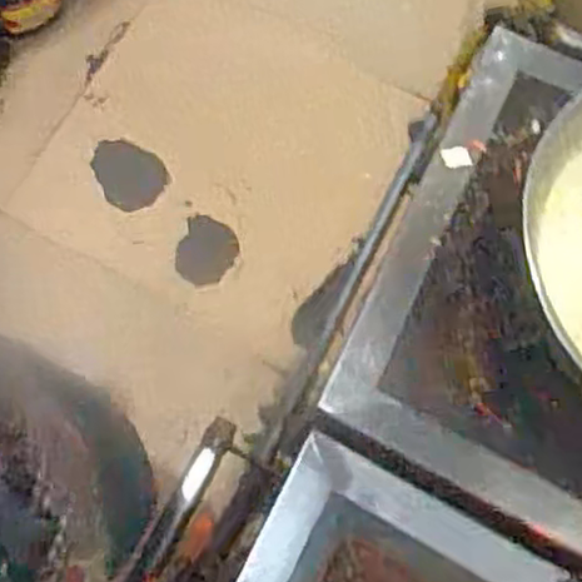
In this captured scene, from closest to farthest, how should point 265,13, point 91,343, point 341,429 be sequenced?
1. point 341,429
2. point 91,343
3. point 265,13

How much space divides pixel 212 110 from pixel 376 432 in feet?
2.797

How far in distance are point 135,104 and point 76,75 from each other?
0.136 meters

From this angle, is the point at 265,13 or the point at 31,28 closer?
the point at 31,28

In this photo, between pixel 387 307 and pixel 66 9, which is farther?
pixel 66 9

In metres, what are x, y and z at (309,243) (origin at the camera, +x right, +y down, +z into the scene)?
(0.034, -0.091, 1.654)

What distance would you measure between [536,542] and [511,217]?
38.6cm

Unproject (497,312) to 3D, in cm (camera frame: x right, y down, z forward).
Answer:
(24.5, 2.1, 109.7)

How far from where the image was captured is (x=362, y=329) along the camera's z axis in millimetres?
1172

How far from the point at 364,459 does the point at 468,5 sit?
120.2cm

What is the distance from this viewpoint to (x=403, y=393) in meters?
1.102

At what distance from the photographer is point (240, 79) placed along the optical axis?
174.5 cm

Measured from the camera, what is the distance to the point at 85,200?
1.651 m

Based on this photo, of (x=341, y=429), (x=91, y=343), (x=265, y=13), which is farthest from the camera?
(x=265, y=13)

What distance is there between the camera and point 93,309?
162.1 centimetres

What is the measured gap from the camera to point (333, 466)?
44.38 inches

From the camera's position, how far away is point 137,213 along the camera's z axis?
65.50 inches

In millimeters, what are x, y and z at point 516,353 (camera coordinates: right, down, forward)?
(262, 69, 1086)

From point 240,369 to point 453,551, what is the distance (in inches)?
23.26

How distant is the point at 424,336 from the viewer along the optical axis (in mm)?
1121

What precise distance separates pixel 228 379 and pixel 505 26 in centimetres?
76.4

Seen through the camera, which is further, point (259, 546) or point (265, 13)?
point (265, 13)

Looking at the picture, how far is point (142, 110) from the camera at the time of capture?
1.709 meters
